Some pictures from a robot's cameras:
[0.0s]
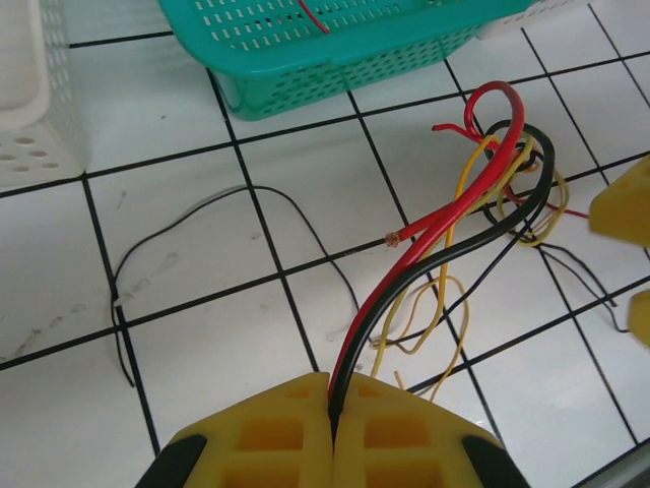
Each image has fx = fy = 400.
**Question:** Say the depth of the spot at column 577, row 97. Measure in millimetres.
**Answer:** Estimated at 372 mm.

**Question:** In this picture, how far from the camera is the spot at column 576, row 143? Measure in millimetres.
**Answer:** About 355 mm.

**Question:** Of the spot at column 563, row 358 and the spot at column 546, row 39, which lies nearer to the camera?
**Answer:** The nearer one is the spot at column 563, row 358.

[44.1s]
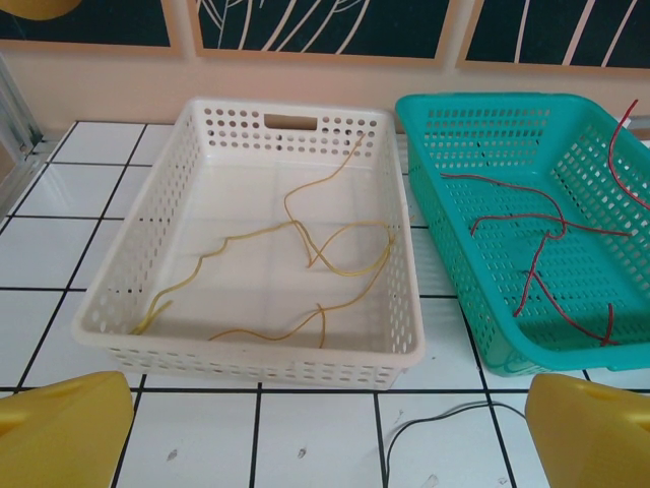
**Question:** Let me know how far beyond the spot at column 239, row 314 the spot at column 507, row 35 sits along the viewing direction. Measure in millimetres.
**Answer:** About 134 mm further away.

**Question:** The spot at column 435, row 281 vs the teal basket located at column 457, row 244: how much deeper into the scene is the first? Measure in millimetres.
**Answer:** It's 96 mm farther away.

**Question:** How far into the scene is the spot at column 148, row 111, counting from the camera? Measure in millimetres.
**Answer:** About 579 mm from the camera.

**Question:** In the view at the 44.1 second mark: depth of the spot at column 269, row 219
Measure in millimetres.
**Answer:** Looks like 473 mm.

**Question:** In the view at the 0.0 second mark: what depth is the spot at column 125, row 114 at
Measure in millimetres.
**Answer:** I'd estimate 272 mm.

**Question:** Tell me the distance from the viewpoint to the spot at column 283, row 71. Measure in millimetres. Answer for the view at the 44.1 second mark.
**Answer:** 544 mm from the camera.

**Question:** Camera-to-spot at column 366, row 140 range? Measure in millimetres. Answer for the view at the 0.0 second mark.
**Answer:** Looks like 308 mm.

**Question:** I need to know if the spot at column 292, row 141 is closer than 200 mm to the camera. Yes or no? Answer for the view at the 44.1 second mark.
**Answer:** no

